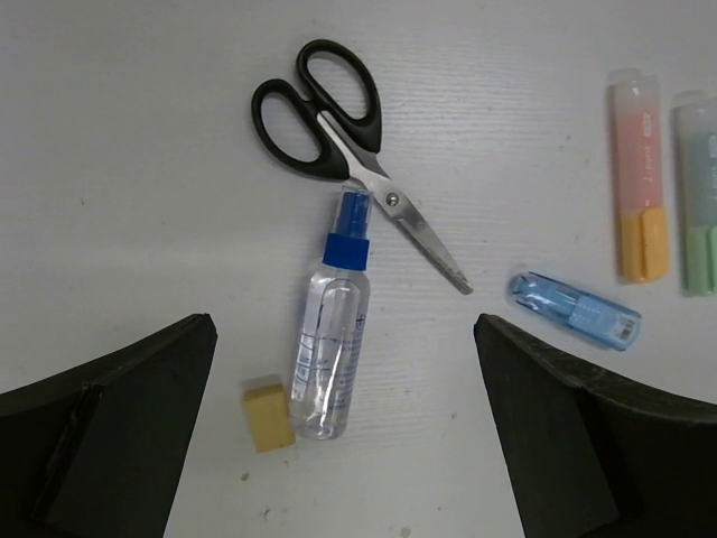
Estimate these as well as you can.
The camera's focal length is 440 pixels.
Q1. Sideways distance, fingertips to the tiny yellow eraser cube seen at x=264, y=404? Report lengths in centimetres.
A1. Around 4.7 cm to the left.

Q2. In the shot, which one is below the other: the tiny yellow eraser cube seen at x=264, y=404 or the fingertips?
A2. In the shot, the tiny yellow eraser cube seen at x=264, y=404 is below the fingertips.

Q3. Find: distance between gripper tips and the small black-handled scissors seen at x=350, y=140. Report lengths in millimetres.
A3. approx 116 mm

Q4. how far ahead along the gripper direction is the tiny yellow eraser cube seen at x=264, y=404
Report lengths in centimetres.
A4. 1.4 cm ahead.

